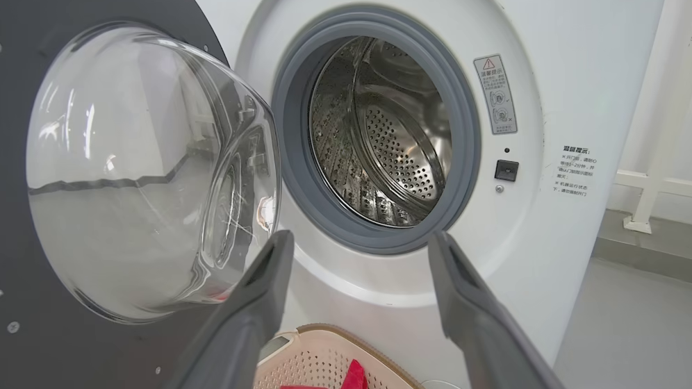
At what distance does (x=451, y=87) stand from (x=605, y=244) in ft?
3.007

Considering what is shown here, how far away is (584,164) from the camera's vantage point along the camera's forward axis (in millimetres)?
308

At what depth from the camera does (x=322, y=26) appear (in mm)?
427

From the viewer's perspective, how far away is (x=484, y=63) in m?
0.340

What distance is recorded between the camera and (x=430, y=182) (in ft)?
2.586

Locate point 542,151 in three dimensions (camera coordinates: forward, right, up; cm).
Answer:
(32.5, 18.8, 4.2)

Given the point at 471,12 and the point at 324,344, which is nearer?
the point at 471,12

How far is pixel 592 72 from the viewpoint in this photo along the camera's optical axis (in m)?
0.281

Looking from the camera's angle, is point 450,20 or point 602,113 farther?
point 450,20

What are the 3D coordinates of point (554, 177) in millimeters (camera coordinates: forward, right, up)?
(326, 200, 16)

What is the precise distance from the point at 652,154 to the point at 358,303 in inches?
39.51

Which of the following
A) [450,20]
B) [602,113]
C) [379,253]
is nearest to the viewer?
[602,113]

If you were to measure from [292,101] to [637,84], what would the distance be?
0.415 metres

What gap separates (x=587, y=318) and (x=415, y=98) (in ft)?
2.143

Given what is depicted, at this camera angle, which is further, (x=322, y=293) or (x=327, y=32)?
(x=322, y=293)

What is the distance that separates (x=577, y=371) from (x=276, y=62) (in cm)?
78.6

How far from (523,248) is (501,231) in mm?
32

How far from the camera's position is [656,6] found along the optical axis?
244mm

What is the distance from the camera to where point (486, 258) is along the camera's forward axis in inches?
16.05

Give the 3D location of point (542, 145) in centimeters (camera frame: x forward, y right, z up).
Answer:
(32.3, 18.8, 4.7)

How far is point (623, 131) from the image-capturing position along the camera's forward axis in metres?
0.284

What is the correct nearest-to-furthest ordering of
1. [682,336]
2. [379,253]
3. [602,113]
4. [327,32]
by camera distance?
[602,113] → [327,32] → [379,253] → [682,336]

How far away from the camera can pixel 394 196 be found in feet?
2.559
